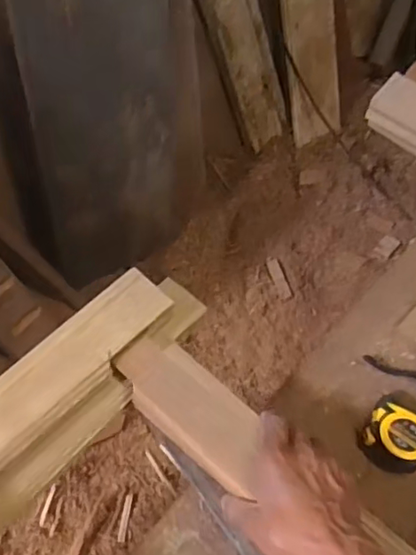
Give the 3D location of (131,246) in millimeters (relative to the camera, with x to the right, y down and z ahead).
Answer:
(-167, -64, 1268)

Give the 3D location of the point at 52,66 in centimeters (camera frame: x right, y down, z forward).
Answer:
(-25.6, -34.2, 97.3)

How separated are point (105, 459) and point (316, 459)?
2.211ft

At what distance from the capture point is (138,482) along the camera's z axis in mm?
1075

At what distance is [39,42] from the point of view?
938 mm

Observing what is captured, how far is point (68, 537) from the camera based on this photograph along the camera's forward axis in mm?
1011

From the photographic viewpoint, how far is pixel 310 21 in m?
1.42

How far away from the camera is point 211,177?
146.8 cm

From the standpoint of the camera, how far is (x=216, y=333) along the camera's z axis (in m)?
1.28

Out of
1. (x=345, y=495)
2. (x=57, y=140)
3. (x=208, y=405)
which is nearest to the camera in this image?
(x=345, y=495)

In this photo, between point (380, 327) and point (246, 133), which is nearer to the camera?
point (380, 327)

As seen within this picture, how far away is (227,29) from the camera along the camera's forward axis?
138.5 cm

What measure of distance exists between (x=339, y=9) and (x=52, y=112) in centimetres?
100.6

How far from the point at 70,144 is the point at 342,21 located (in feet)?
3.21

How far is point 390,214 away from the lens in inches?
58.30

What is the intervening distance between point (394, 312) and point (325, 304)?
2.033 feet

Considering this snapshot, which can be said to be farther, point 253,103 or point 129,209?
point 253,103

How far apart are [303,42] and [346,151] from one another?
11.01 inches

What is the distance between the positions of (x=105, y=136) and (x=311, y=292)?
593 millimetres

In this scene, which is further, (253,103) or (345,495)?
(253,103)

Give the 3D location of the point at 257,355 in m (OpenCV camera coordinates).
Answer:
(0.106, 0.173, 1.268)

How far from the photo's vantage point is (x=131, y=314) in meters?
0.60

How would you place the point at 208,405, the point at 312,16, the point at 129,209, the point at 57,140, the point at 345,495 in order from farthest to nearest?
the point at 312,16, the point at 129,209, the point at 57,140, the point at 208,405, the point at 345,495
